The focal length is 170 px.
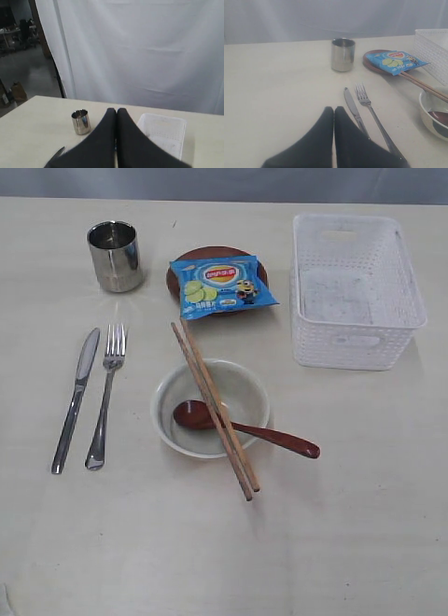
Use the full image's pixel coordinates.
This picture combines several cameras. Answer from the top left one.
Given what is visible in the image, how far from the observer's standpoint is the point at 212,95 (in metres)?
1.040

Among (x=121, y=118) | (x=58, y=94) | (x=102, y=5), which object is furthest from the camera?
(x=58, y=94)

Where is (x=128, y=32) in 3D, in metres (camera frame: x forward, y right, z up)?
(1.050, 0.103, 0.275)

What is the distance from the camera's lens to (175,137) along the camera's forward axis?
0.604m

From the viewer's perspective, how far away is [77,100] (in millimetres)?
959

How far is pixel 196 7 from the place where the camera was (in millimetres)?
893

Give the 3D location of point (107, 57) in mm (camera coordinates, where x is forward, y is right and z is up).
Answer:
(1154, -27, 132)

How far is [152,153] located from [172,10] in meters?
0.998

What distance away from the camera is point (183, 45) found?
980 mm

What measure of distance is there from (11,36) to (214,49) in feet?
17.543

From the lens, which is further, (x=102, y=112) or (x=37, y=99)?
(x=37, y=99)

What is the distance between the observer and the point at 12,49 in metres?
4.891

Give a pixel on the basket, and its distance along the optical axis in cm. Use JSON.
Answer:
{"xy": [162, 135], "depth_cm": 62.5}

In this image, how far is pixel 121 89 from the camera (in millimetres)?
1207

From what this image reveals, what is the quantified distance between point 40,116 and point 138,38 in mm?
695

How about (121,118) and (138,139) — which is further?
(121,118)

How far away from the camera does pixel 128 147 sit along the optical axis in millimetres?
69

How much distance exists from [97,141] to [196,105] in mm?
1164
